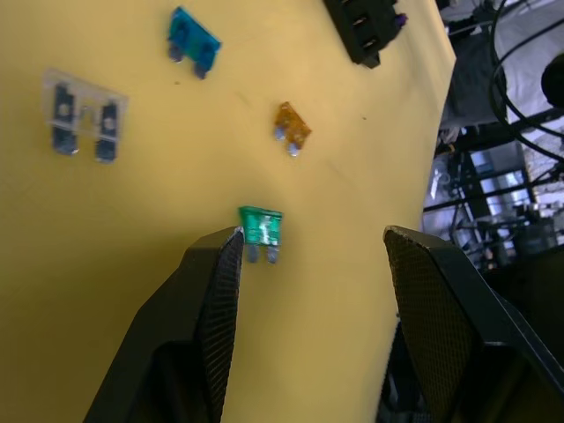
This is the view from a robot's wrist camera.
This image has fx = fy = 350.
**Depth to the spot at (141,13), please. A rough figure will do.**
11 cm

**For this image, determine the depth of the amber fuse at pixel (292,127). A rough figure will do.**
15 cm

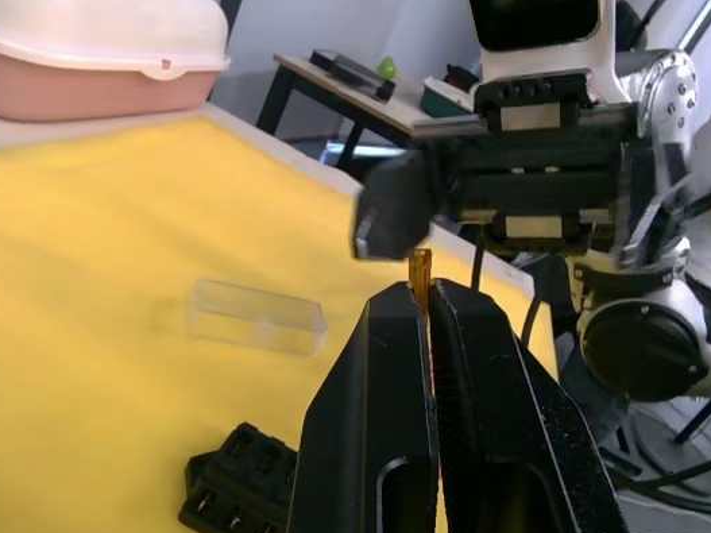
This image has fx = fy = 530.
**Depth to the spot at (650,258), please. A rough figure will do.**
29 cm

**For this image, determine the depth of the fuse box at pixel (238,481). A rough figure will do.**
23 cm

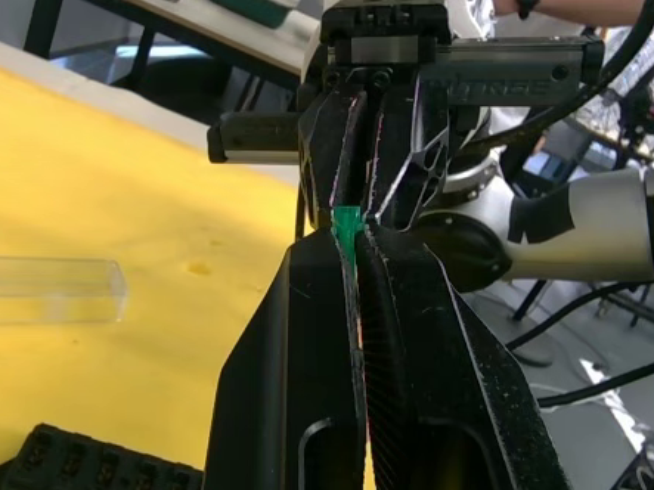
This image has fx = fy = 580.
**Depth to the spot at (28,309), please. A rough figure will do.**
33 cm

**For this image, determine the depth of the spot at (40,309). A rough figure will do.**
33 cm

